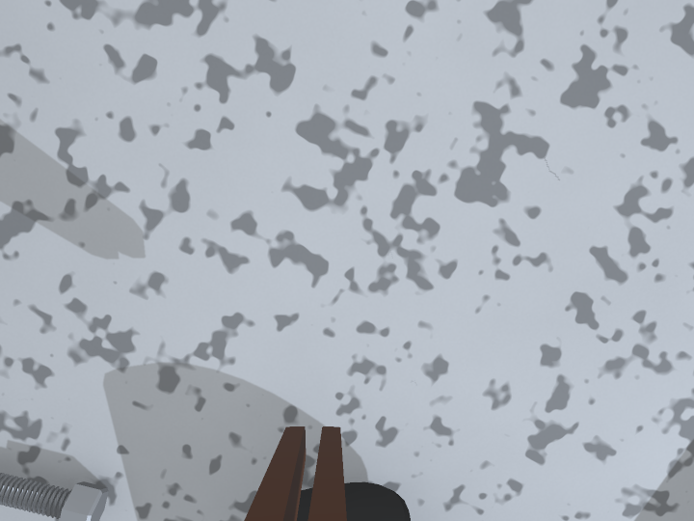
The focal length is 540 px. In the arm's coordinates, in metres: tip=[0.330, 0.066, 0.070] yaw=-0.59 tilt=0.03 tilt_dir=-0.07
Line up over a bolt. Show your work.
Bolt: at (54, 499)
Going straight down, the gripper lands at: (320, 379)
Gap right in the picture ≈ -0.073 m
Gap up in the picture ≈ -0.031 m
Picture right, in the arm's axes = (cos(yaw), sin(yaw)) = (cos(-0.59), sin(-0.59)) = (0.831, -0.556)
Picture up, in the arm's axes = (-sin(yaw), cos(yaw)) = (0.556, 0.831)
Move = gap right × picture right + gap up × picture up = -0.073 × (0.831, -0.556) + (-0.031) × (0.556, 0.831) = (-0.078, 0.015) m
New position = tip + move = (0.330, 0.066) + (-0.078, 0.015) = (0.252, 0.081) m
Distance to move = √((-0.078)² + 0.015²) = 0.079 m
Lined up before the move (within 0.02 m)? 0.079 ≥ 0.02, so no
